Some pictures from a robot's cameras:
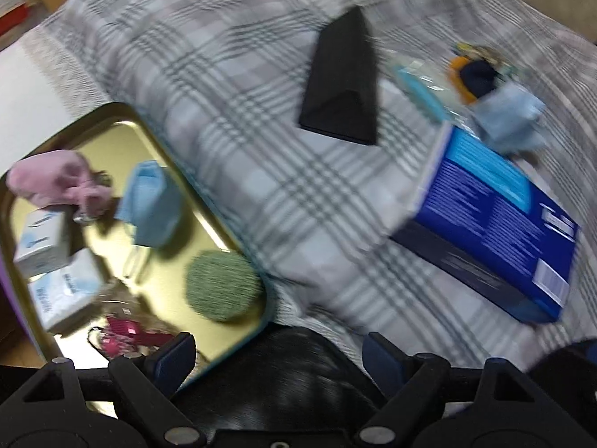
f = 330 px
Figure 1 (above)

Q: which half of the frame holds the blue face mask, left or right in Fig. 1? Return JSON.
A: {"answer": "left"}
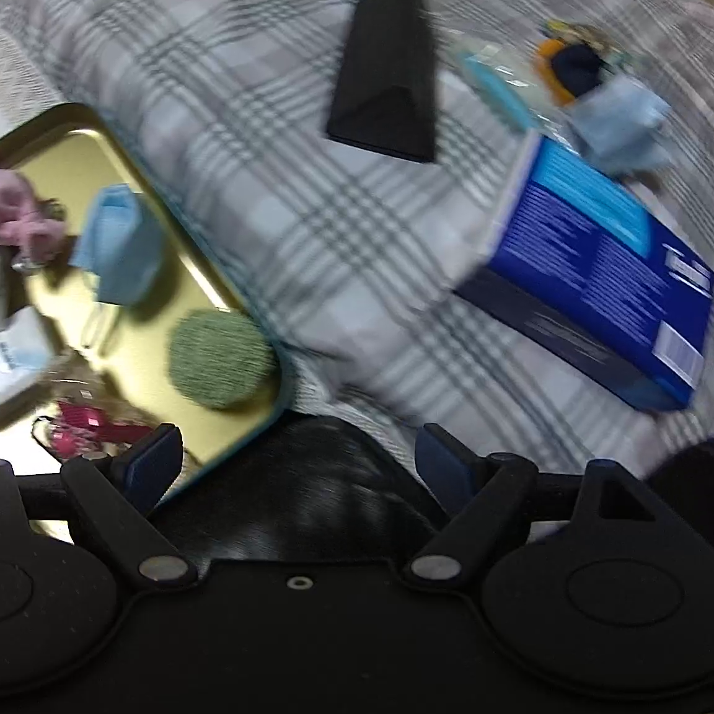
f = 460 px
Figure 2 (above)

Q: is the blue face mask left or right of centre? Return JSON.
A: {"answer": "left"}
